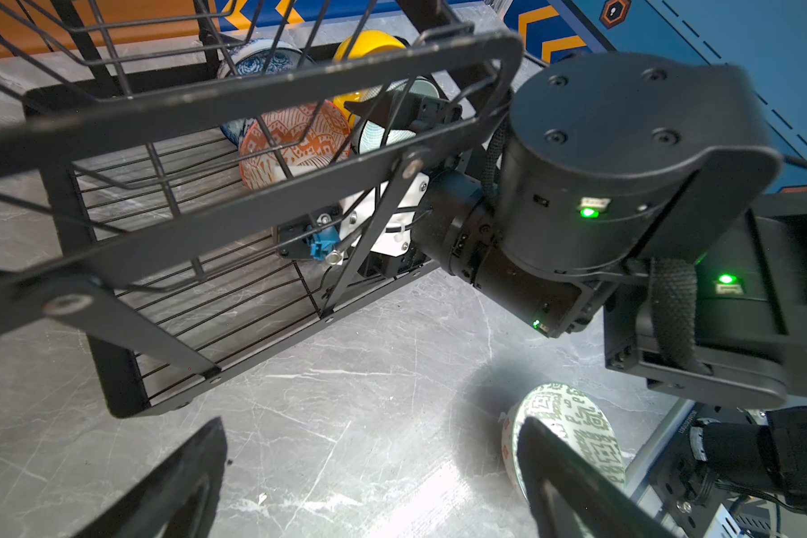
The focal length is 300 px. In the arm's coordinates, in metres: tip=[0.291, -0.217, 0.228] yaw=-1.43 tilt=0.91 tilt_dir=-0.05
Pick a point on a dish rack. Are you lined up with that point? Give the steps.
Dish rack: pixel (108, 126)
Where the gripper would land, going straight down: (315, 419)
Gap right in the picture ≈ -0.068 m
Gap up in the picture ≈ 0.057 m
Picture right, in the arm's axes = (cos(yaw), sin(yaw)) = (cos(-1.43), sin(-1.43)) = (0.140, -0.990)
Picture up, in the arm's axes = (-sin(yaw), cos(yaw)) = (0.990, 0.140)
Move = gap right × picture right + gap up × picture up = -0.068 × (0.140, -0.990) + 0.057 × (0.990, 0.140) = (0.047, 0.075) m
Goal = tip + move = (0.291, -0.217) + (0.047, 0.075) = (0.338, -0.142) m
Length of the move = √(0.047² + 0.075²) = 0.089 m
Lined up (within 0.02 m)? 0.089 ≥ 0.02, so no
